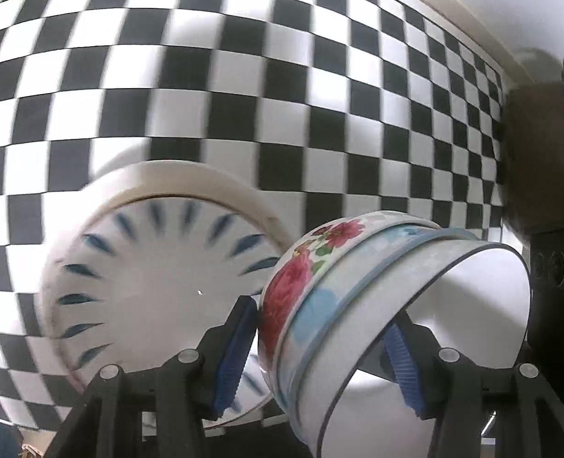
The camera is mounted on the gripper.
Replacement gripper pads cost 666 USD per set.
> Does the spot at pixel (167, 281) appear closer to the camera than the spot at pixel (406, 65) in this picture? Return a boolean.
True
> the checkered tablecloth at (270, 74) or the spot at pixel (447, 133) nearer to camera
checkered tablecloth at (270, 74)
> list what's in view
stacked bowls, a plate, checkered surface, gripper fingers
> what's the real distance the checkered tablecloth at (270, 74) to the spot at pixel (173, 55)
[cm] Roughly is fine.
8
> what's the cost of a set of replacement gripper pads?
666 USD
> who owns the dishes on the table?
can't tell from the photo
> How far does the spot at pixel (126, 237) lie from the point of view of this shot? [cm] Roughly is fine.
18
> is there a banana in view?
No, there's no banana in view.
